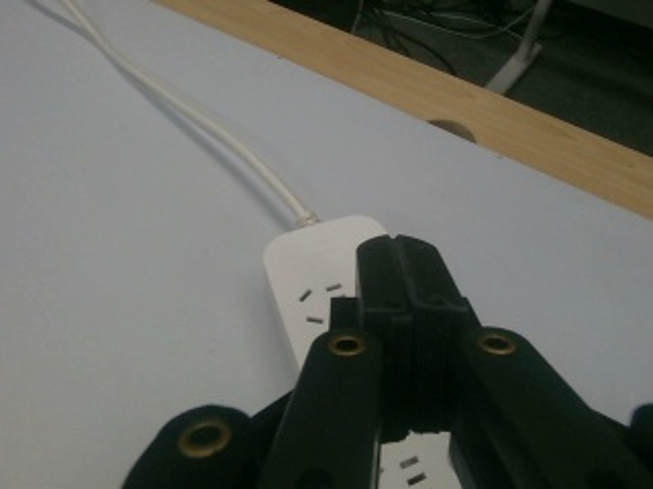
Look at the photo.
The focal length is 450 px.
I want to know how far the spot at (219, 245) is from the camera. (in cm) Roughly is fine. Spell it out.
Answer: twenty-six centimetres
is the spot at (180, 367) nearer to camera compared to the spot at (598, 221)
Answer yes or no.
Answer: yes
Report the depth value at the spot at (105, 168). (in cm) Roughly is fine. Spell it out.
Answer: twenty-nine centimetres
